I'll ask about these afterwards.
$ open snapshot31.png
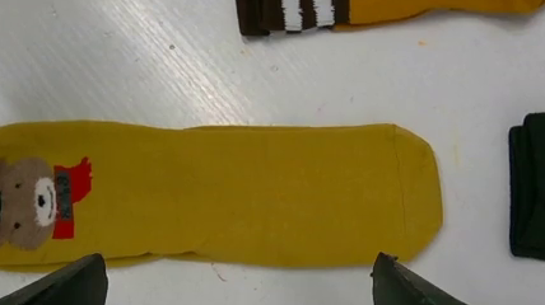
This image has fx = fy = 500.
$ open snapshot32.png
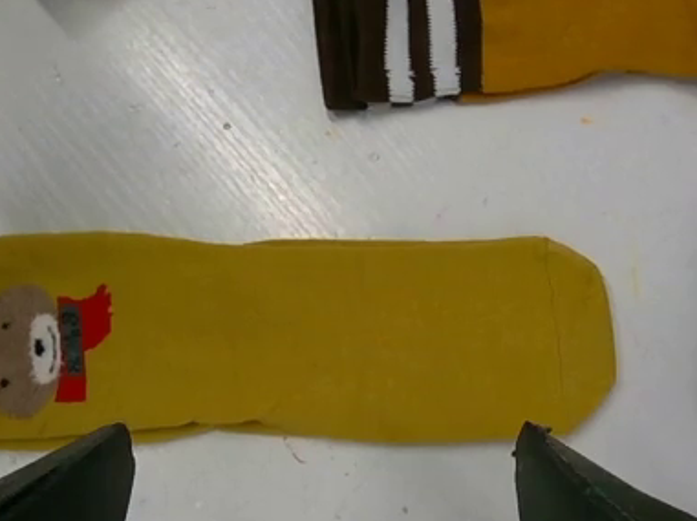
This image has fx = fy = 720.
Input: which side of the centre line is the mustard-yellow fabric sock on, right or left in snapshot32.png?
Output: Left.
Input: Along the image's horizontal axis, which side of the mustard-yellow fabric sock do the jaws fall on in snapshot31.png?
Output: Right.
